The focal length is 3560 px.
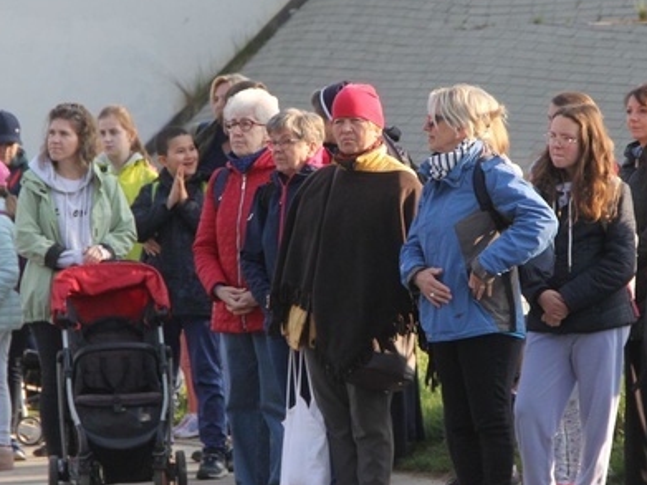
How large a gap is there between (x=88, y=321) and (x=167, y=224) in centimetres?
236

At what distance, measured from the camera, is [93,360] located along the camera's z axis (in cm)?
1947

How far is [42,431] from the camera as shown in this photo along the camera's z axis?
73.1ft

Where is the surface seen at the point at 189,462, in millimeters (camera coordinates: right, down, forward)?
(-847, 1390, 22501)

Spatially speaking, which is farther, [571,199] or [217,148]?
[217,148]

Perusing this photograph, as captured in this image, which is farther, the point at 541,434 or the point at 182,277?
the point at 182,277

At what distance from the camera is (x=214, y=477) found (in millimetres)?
21092

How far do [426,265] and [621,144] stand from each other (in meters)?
23.7

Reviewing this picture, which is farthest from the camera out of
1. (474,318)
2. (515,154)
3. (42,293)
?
(515,154)

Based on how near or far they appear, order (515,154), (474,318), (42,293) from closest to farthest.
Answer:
(474,318)
(42,293)
(515,154)

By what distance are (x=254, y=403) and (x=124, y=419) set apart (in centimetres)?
90

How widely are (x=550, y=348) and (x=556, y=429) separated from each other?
0.42 m

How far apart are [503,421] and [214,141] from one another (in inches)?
246

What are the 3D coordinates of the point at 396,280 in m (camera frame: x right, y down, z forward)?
(0.33, 0.17, 16.22)

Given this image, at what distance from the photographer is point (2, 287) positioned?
71.5ft

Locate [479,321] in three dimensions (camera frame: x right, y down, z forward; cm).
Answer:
(69, 35, 1566)

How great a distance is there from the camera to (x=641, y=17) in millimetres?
42826

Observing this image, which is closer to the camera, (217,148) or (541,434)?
(541,434)

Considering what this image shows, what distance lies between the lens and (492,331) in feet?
51.4

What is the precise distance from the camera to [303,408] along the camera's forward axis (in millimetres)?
17217

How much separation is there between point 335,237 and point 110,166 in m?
6.35

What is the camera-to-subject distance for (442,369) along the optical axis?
16.1m

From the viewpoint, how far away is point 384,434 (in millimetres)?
16399
